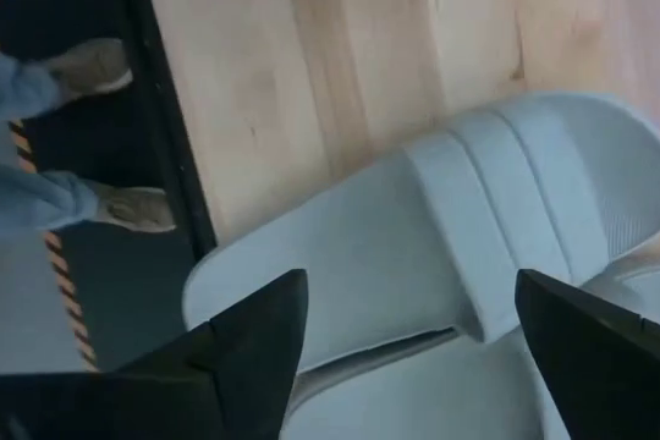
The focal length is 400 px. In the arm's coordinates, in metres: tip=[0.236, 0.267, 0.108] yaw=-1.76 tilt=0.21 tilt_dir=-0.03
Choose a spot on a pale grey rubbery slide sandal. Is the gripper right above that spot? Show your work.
Pale grey rubbery slide sandal: at (538, 187)
Spot straight below the gripper: (414, 228)
Offset right in the picture ≈ 0.052 m
Offset up in the picture ≈ 0.021 m
Picture right, in the arm's axes = (cos(yaw), sin(yaw)) = (cos(-1.76), sin(-1.76)) = (-0.188, -0.982)
Picture up, in the arm's axes = (-sin(yaw), cos(yaw)) = (0.982, -0.188)
Move = offset right · picture right + offset up · picture up = 0.052 · (-0.188, -0.982) + 0.021 · (0.982, -0.188) = (0.011, -0.055) m
Target = tip + move = (0.236, 0.267) + (0.011, -0.055) = (0.247, 0.212) m
Length of the move = √(0.011² + (-0.055)²) = 0.056 m
Lined up (within 0.02 m)? 0.056 ≥ 0.02, so no
